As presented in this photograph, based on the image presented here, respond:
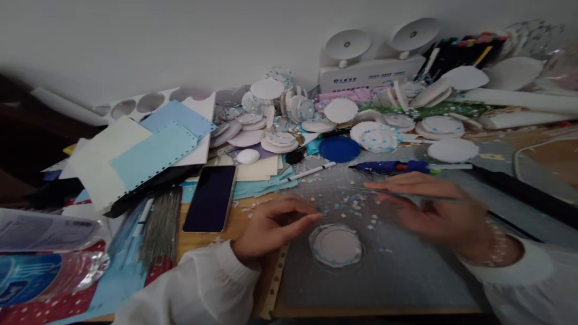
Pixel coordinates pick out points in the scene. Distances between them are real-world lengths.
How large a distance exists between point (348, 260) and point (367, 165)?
0.605 ft

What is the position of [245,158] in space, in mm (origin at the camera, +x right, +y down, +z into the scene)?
(-93, -12, 358)

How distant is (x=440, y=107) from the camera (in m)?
0.387

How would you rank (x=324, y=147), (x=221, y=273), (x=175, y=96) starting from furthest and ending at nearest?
(x=175, y=96)
(x=324, y=147)
(x=221, y=273)

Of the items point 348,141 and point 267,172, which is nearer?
point 267,172

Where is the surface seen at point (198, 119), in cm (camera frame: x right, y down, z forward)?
(-20.3, -12.9, 36.9)

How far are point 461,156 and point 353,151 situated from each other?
163 mm

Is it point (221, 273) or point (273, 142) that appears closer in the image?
point (221, 273)

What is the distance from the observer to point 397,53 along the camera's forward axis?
1.291ft

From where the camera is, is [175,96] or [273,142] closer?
[273,142]

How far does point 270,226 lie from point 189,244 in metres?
0.170

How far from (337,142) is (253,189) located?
22.0cm

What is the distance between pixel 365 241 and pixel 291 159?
219 millimetres

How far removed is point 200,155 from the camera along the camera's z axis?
1.084 feet

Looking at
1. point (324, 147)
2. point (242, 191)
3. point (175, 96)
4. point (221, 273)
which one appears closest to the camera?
point (221, 273)

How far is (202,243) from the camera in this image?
27.6cm

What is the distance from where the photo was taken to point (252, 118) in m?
0.407

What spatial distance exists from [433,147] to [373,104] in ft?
0.605

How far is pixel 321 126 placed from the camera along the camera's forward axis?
393mm

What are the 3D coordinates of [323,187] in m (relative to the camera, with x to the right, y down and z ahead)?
(0.063, 0.061, 0.315)

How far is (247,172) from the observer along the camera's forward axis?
347mm

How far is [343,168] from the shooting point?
0.340 m

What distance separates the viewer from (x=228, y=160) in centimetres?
37.4
